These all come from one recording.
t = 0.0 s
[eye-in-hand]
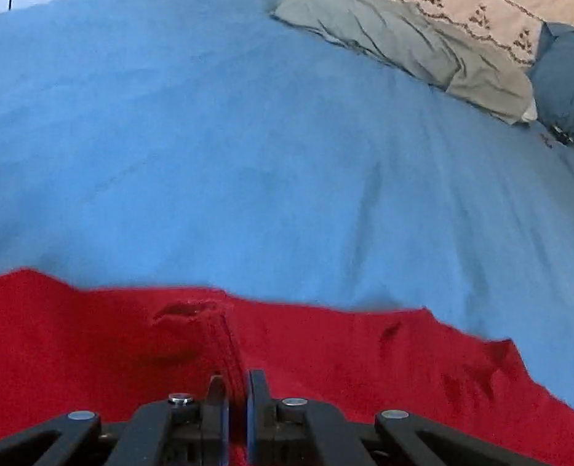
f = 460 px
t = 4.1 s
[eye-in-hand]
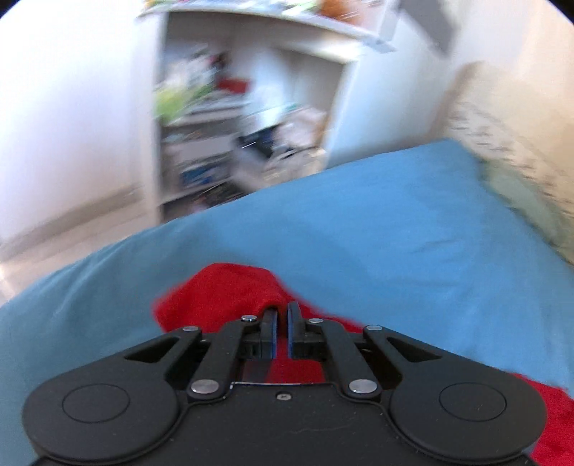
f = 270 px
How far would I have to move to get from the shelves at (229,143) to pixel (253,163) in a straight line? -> 106 mm
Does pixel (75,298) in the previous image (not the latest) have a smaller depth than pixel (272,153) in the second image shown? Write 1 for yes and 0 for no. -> 1
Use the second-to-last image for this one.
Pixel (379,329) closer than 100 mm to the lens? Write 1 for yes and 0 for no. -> 0
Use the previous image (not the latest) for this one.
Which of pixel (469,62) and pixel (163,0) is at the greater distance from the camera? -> pixel (469,62)
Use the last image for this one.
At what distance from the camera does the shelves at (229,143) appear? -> 837 mm
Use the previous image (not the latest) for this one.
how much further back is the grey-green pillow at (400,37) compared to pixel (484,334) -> 590 mm
